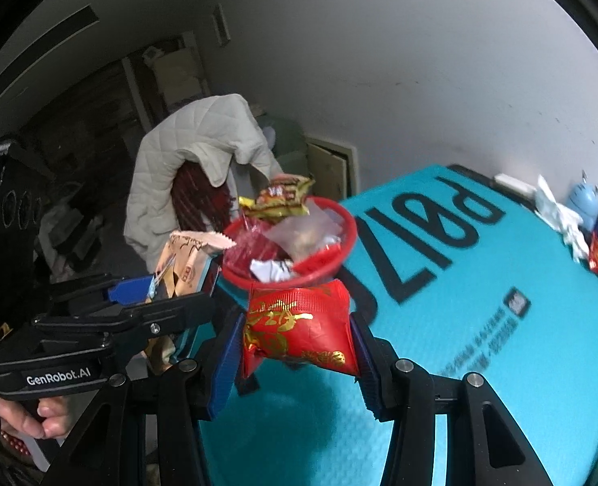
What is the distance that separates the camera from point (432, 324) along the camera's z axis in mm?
231

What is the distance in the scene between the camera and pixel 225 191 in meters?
0.73

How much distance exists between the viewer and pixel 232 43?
1377 millimetres

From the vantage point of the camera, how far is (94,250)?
1980mm

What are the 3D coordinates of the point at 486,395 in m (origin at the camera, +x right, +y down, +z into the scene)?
(0.059, 0.047, 0.051)

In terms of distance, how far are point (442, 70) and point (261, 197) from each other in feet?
1.82

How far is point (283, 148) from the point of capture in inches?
45.34

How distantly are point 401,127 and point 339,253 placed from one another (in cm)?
60.0

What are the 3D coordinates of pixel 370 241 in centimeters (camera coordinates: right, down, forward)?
(10.2, -0.2, 34.9)

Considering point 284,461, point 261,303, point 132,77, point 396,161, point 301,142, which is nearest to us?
point 261,303

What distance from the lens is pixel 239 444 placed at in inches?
6.63

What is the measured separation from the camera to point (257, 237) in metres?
0.29

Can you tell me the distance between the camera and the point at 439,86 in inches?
18.16

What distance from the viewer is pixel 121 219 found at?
2.49 metres

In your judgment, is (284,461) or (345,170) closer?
(284,461)

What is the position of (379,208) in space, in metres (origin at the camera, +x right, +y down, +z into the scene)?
(0.136, -0.060, 0.406)

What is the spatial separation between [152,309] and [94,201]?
149.39 inches

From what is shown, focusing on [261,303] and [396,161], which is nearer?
[261,303]

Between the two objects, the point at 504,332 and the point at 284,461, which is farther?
the point at 504,332

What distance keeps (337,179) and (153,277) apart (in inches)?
38.78

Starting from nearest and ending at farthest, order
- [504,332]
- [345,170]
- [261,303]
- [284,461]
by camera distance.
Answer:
[261,303] < [284,461] < [504,332] < [345,170]

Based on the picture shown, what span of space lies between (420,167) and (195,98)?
2716 millimetres

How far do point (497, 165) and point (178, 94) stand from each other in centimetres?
298.9
